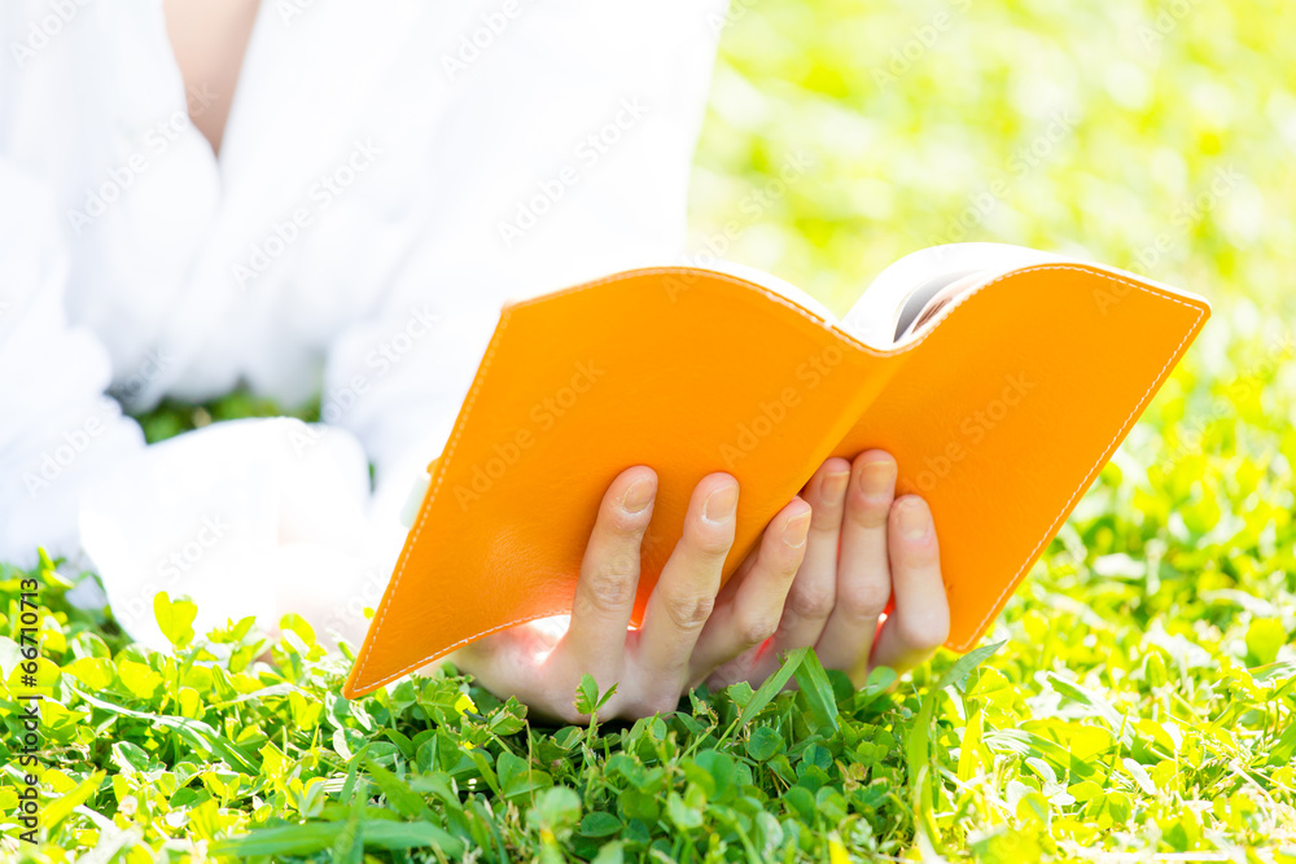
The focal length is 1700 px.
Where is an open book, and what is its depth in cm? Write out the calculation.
Location: (771, 419)
Edge pixels: (421, 503), (1199, 328)
Size in the image = sqrt((1199 - 421)^2 + (503 - 328)^2) = 797 px
Real size ≈ 22.0 cm
Distance from the camera = focal length * real size / size in the image = 1700 * 22.0 / 797 = 46.9 cm
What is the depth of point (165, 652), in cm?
53.1
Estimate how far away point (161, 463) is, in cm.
58.0
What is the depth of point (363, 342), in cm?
64.5
